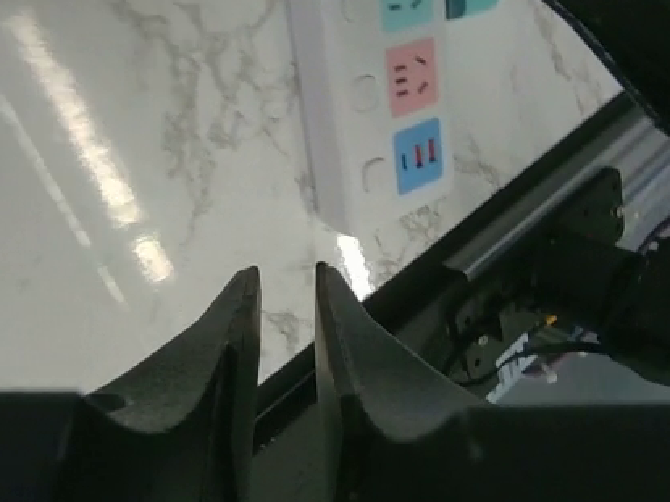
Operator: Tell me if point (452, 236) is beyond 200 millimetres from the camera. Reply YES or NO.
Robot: YES
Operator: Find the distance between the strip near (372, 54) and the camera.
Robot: 29.4 centimetres
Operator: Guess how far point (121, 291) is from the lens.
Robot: 28.3 centimetres
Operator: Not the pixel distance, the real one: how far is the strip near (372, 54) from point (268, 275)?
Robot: 12.4 centimetres
